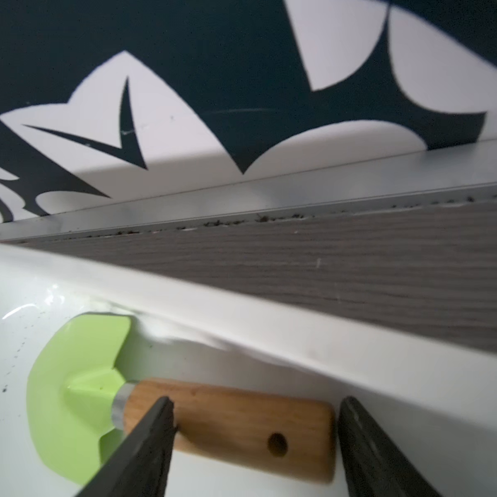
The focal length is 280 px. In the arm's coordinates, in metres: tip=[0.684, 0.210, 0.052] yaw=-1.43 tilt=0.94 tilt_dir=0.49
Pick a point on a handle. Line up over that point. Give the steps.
Handle: at (235, 426)
Spot straight below the gripper: (262, 409)
Gap right in the image ≈ -0.001 m
Gap up in the image ≈ -0.003 m
Image right, in the arm's axes = (cos(yaw), sin(yaw)) = (cos(-1.43), sin(-1.43)) = (0.140, -0.990)
Image up, in the arm's axes = (-sin(yaw), cos(yaw)) = (0.990, 0.140)
Move = gap right · image right + gap up · image up = -0.001 · (0.140, -0.990) + (-0.003) · (0.990, 0.140) = (-0.003, 0.001) m
Goal = tip + move = (0.684, 0.210) + (-0.003, 0.001) = (0.681, 0.211) m
Distance to move = √((-0.003)² + 0.001²) = 0.003 m
Lined up to begin with (within 0.02 m)? 0.003 < 0.02, so yes
